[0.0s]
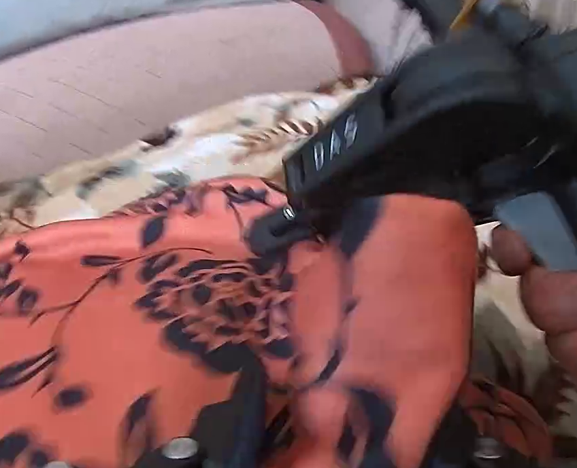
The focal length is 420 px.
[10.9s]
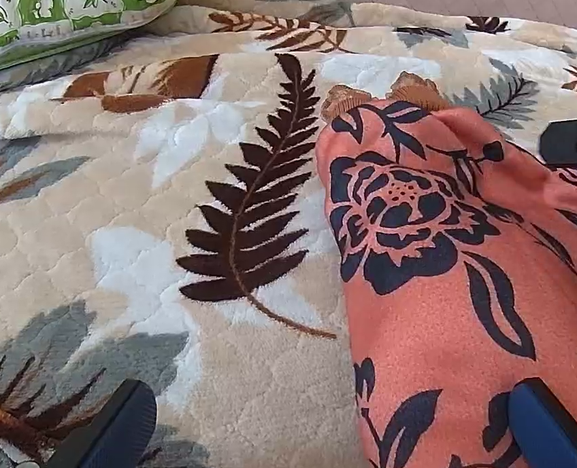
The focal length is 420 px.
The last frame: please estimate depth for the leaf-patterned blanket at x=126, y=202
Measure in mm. 226
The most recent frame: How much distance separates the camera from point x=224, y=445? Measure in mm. 140
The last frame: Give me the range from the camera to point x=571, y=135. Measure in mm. 133
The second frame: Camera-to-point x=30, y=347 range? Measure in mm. 160
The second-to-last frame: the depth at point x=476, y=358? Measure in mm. 215
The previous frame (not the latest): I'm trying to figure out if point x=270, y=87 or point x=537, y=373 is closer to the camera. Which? point x=537, y=373
